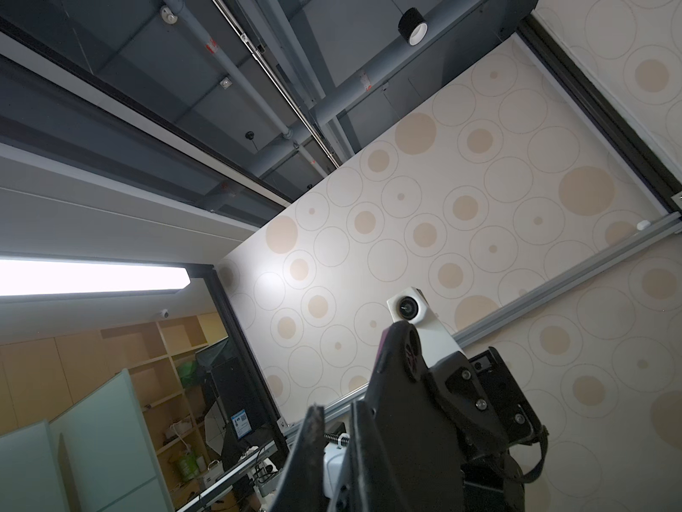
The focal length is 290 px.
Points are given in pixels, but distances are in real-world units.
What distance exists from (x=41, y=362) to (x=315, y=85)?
11.077 feet

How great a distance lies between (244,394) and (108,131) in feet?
6.789

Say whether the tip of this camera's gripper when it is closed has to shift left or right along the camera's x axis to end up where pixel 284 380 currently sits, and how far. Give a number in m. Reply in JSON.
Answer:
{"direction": "left", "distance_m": 0.156}

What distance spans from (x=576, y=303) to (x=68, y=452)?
11.290 feet

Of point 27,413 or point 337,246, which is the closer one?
point 337,246

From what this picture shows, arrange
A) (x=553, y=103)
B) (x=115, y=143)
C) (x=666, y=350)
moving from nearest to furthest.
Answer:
(x=666, y=350) → (x=553, y=103) → (x=115, y=143)

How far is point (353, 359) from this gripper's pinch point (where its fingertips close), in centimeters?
68.7

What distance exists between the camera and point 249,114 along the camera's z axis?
299.3 cm

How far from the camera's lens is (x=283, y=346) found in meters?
0.803

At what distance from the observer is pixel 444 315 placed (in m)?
0.701

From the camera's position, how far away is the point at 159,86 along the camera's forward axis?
2.292 metres

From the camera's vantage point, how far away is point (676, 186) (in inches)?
22.87

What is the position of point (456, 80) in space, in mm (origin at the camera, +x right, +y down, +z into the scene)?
(296, -419, 729)

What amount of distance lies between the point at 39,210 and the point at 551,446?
2.583 meters

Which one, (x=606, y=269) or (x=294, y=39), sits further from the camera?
(x=294, y=39)

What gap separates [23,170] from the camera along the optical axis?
4.800 feet

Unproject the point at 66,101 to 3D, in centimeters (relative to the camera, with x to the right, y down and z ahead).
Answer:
(-165.6, -87.2, 170.9)

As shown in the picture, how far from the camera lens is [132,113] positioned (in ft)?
4.887

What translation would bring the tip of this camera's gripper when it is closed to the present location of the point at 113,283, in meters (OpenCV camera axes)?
(-0.458, 0.003, 0.479)

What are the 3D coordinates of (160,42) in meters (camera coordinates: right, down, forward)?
(-1.303, -1.437, 2.042)

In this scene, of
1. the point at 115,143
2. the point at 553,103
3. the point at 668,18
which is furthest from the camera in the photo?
the point at 115,143

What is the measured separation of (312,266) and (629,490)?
811 mm

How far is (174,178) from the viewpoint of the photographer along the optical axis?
256.4 cm

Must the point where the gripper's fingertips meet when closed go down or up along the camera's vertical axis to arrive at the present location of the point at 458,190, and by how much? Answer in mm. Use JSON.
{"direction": "up", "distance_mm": 203}

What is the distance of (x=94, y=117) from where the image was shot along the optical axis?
1856mm

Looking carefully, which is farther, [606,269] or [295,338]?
[295,338]

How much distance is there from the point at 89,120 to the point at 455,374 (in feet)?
8.373
